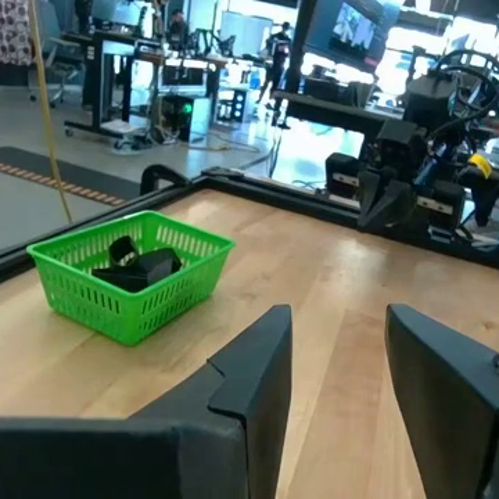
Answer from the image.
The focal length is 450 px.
[request] How far left or right of the fingertips is the green basket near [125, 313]? A rough figure will do. Use a full sentence.
[reply] In the left-right direction, the green basket is displaced from the claw by 0.15 m left.
